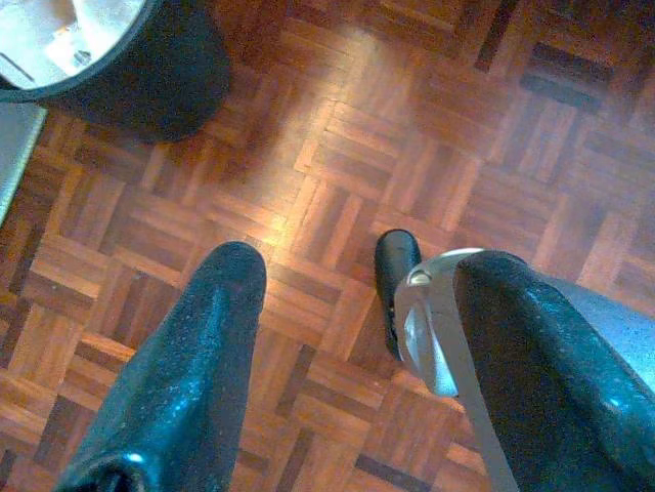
If you measured straight from point column 540, row 80 to point column 248, row 31 with a ruler, what would you get?
[A] 116cm
[B] 30cm
[C] 47cm
[D] 74cm
[C] 47cm
What's the distance between point column 359, row 208 and point column 179, row 163?
[A] 20cm
[B] 13cm
[C] 47cm
[D] 31cm
[D] 31cm
At what distance from the camera does point column 248, row 31 appear?
[A] 103cm
[B] 67cm
[B] 67cm
How far back from the lens is point column 179, row 163?
[A] 68cm
[B] 217cm
[C] 38cm
[D] 122cm
[A] 68cm
Please estimate how far point column 28, row 285 lies from point column 42, row 408.
[A] 21cm
[B] 32cm
[A] 21cm
Report the depth value at point column 28, row 285.
[A] 70cm
[B] 114cm
[A] 70cm
Give the depth of point column 570, row 130 relative to the camera.
[A] 33cm
[B] 63cm
[B] 63cm
